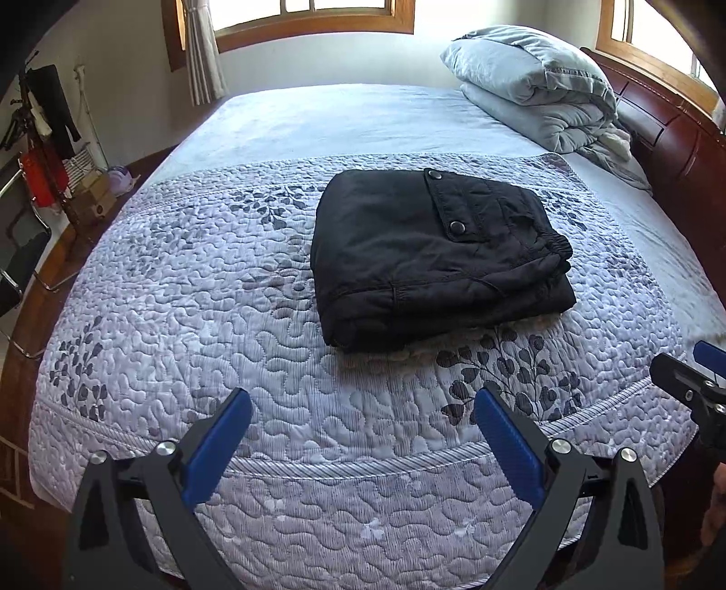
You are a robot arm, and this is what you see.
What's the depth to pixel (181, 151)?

705 mm

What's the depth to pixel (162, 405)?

243 mm

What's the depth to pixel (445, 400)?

264 mm

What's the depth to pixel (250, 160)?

609 mm

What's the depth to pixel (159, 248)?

407 mm

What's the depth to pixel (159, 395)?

249 mm

